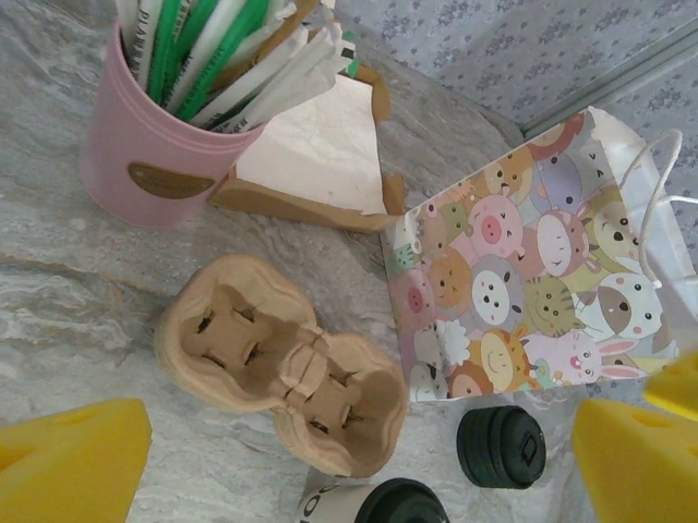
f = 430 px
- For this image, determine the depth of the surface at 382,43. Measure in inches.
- 26.4 in.
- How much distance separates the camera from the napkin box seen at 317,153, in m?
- 0.472 m.
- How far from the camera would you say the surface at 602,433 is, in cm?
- 8.3 cm.
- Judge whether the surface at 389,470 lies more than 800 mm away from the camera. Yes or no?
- No.
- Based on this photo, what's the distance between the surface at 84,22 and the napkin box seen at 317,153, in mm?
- 245 mm.
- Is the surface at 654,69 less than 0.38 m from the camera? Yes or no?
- No.
